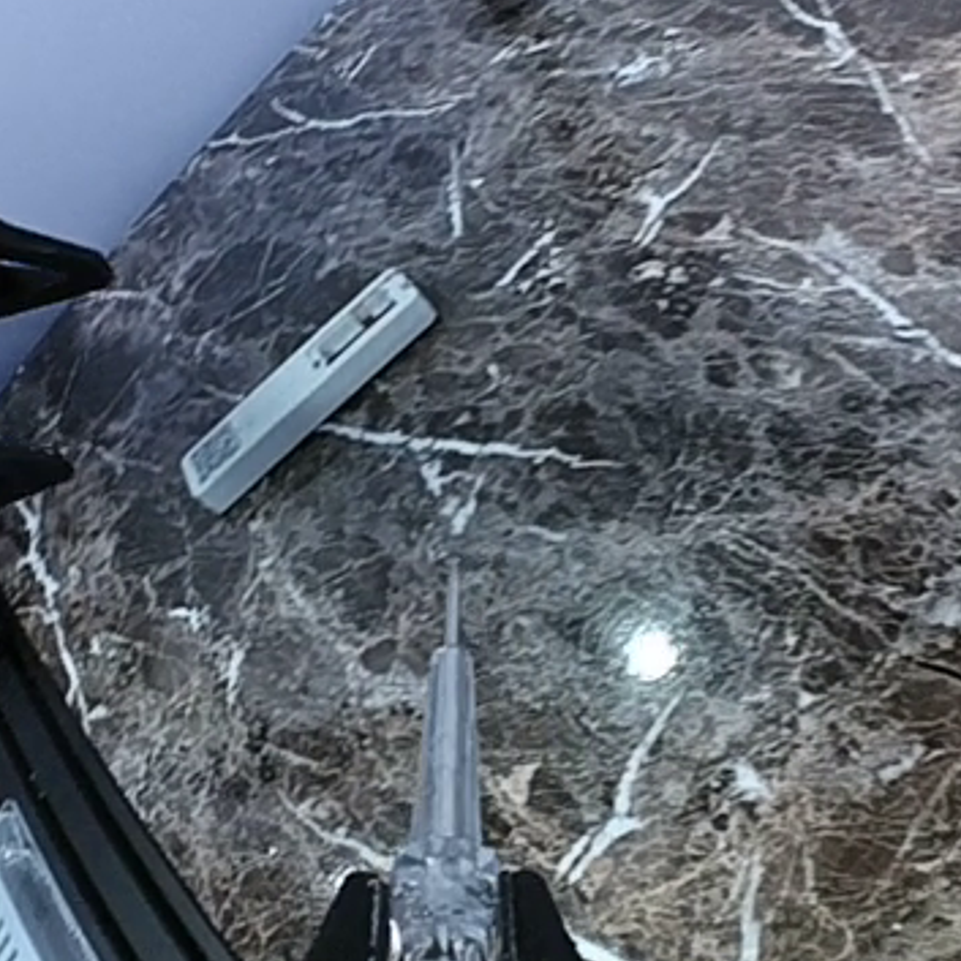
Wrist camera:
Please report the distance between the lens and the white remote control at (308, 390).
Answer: 44.8cm
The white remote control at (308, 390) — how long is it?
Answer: 15.1cm
